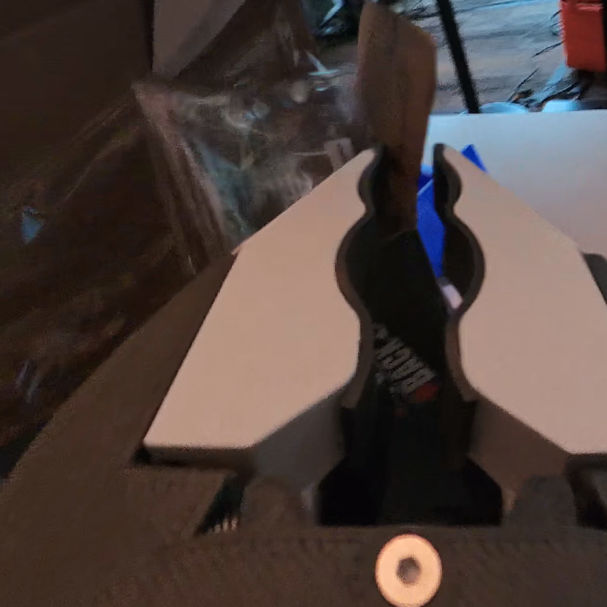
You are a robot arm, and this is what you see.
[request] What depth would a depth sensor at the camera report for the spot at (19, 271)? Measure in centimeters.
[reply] 16 cm.
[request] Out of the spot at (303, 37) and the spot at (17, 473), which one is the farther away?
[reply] The spot at (303, 37).
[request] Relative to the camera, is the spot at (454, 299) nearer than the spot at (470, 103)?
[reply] Yes.
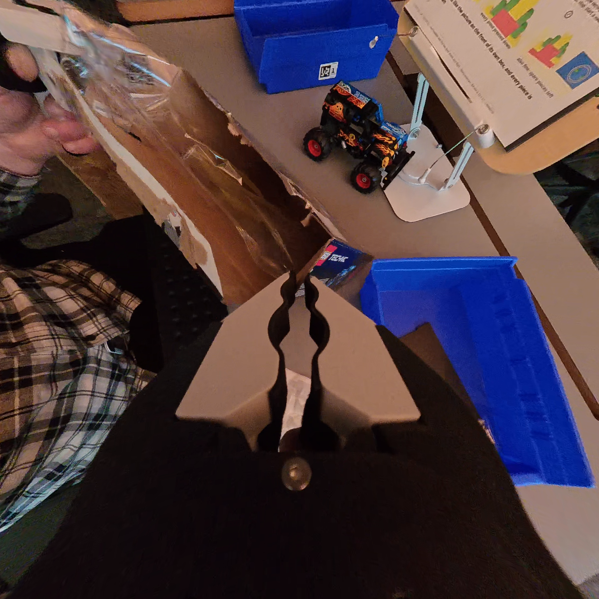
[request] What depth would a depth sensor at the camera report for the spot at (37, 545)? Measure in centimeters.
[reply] 36 cm.
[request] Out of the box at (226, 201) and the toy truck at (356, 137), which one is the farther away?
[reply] The toy truck.
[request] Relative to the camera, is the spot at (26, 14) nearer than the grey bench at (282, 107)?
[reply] Yes.
